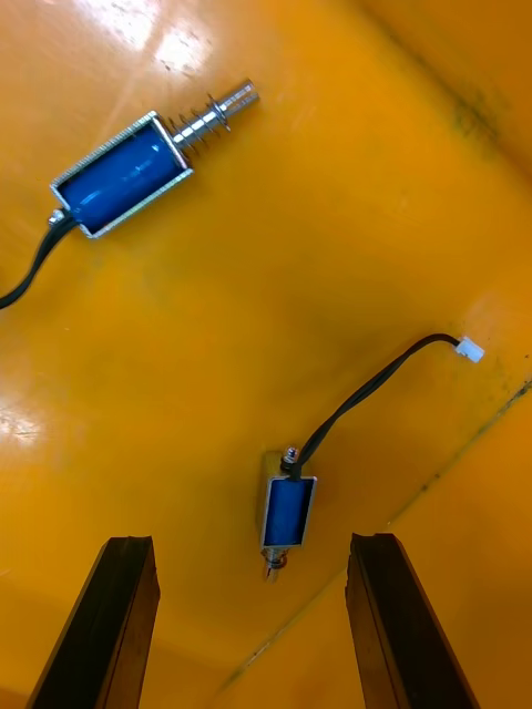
Prompt: From where the camera sits, does the spot at (34, 585) lie nearer than the spot at (376, 79)?
[A] Yes [B] No
Response: B

Prompt: How far is the spot at (340, 531) from me, looking through this camera?
[A] 0.246 m [B] 0.166 m
Response: B

Prompt: Between the spot at (474, 668) and the spot at (34, 585), what's the distance?
[A] 0.344 m [B] 0.970 m [C] 0.577 m [D] 0.205 m
Response: D

Prompt: Which object has the greater depth, the spot at (467, 20) or the spot at (474, 668)?
[A] the spot at (467, 20) [B] the spot at (474, 668)
Response: B

Prompt: Guess how far the spot at (253, 682) is from the lens.
[A] 0.387 m [B] 0.184 m
Response: B

Prompt: Q: distance between the spot at (340, 531) and the spot at (467, 20)?
[A] 0.076 m [B] 0.163 m
Response: B

